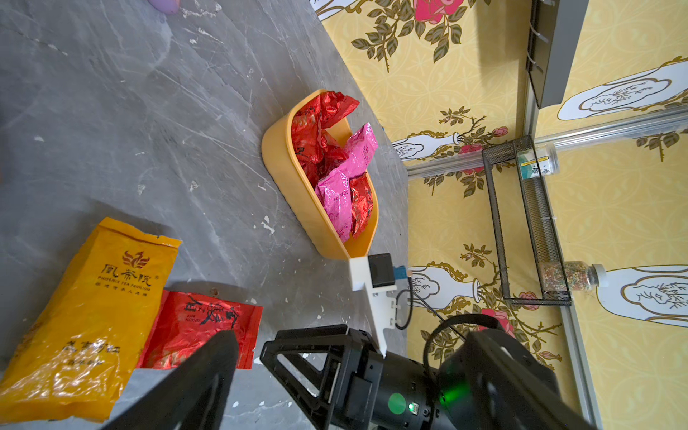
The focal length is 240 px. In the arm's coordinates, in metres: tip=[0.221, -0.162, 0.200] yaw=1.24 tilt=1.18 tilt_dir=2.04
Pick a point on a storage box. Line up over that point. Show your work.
Storage box: pixel (285, 163)
Going straight down, the gripper lands at: (155, 313)
Error right in the picture ≈ 0.104 m
Error up in the picture ≈ 0.148 m
Picture right, in the arm's axes = (cos(yaw), sin(yaw)) = (cos(1.24), sin(1.24)) = (0.325, 0.946)
Picture up, in the arm's axes = (-sin(yaw), cos(yaw)) = (-0.946, 0.325)
Move = error right · picture right + error up · picture up = 0.104 · (0.325, 0.946) + 0.148 · (-0.946, 0.325) = (-0.106, 0.146) m
Target = tip + move = (0.221, -0.162) + (-0.106, 0.146) = (0.115, -0.016) m
Length of the move = √((-0.106)² + 0.146²) = 0.180 m
Lined up before the move (within 0.02 m)? 0.180 ≥ 0.02, so no
